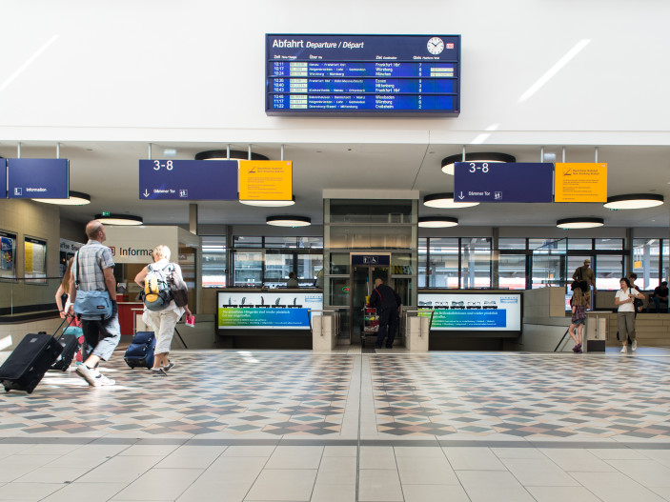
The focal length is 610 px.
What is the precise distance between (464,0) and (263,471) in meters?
10.2

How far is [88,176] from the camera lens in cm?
1536

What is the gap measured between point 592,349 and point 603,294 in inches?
490

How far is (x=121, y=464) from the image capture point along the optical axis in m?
3.71

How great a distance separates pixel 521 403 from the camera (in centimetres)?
590

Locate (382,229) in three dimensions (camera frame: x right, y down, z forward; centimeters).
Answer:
(129, -59, 1635)

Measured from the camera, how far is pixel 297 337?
18736 millimetres

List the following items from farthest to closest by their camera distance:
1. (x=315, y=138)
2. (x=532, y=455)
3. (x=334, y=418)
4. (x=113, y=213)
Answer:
(x=113, y=213), (x=315, y=138), (x=334, y=418), (x=532, y=455)

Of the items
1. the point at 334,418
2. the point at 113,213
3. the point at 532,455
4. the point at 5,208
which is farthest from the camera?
the point at 113,213

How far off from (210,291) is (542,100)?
10895mm

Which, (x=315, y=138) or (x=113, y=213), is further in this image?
(x=113, y=213)

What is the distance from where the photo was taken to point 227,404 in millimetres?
5843

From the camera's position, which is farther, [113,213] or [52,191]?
[113,213]

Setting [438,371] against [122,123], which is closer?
[438,371]

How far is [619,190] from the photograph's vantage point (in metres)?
15.8

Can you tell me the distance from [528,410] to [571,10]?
28.5 ft

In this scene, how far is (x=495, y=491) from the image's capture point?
3.17 meters

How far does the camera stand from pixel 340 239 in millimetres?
16356

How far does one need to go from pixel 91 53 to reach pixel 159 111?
166cm

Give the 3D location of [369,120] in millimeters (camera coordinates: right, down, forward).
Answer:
(647, -2441, 11357)

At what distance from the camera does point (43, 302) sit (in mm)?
14848

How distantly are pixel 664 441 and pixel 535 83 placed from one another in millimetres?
8290

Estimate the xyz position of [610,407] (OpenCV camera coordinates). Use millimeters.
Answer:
(2621, 1488, 5665)
